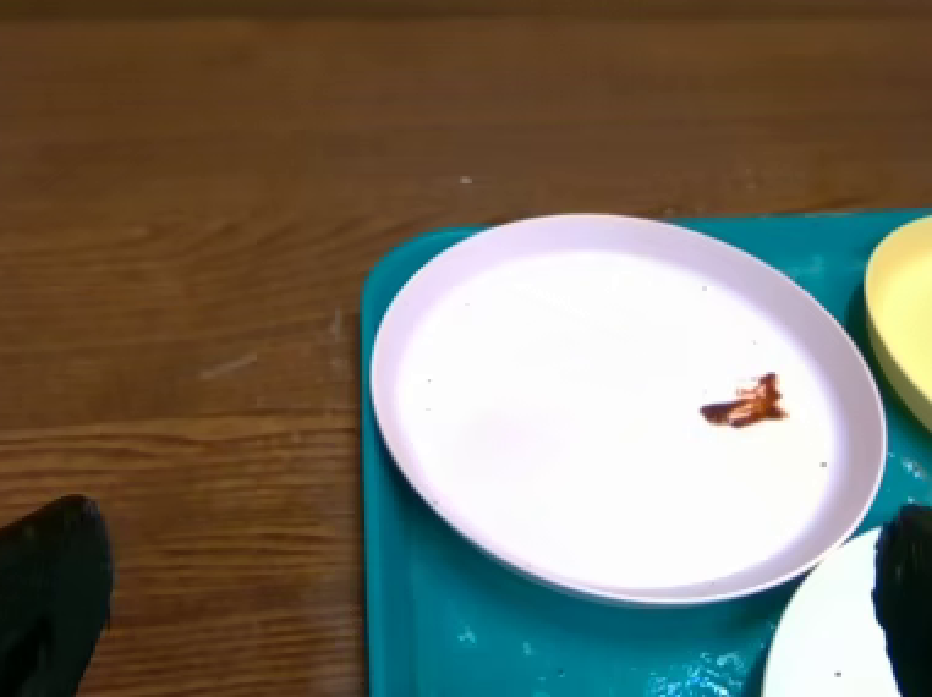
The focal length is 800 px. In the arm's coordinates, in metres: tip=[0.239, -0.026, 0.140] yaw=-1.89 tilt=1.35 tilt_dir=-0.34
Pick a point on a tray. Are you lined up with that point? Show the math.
Tray: pixel (478, 634)
Spot straight below the gripper: below the picture
Error right in the picture ≈ 0.007 m
Error up in the picture ≈ 0.062 m
Picture right, in the arm's axes = (cos(yaw), sin(yaw)) = (cos(-1.89), sin(-1.89)) = (-0.314, -0.949)
Picture up, in the arm's axes = (-sin(yaw), cos(yaw)) = (0.949, -0.314)
Move = error right · picture right + error up · picture up = 0.007 · (-0.314, -0.949) + 0.062 · (0.949, -0.314) = (0.057, -0.026) m
New position = tip + move = (0.239, -0.026) + (0.057, -0.026) = (0.296, -0.052) m
Distance to move = √(0.057² + (-0.026)²) = 0.063 m
Lined up (within 0.02 m)? 0.063 ≥ 0.02, so no
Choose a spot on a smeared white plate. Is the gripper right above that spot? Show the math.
Smeared white plate: pixel (585, 321)
Spot straight below the gripper: below the picture
Error right in the picture ≈ 0.050 m
Error up in the picture ≈ 0.196 m
Picture right, in the arm's axes = (cos(yaw), sin(yaw)) = (cos(-1.89), sin(-1.89)) = (-0.314, -0.949)
Picture up, in the arm's axes = (-sin(yaw), cos(yaw)) = (0.949, -0.314)
Move = error right · picture right + error up · picture up = 0.050 · (-0.314, -0.949) + 0.196 · (0.949, -0.314) = (0.170, -0.109) m
New position = tip + move = (0.239, -0.026) + (0.170, -0.109) = (0.409, -0.135) m
Distance to move = √(0.170² + (-0.109)²) = 0.202 m
Lined up (within 0.02 m)? 0.202 ≥ 0.02, so no
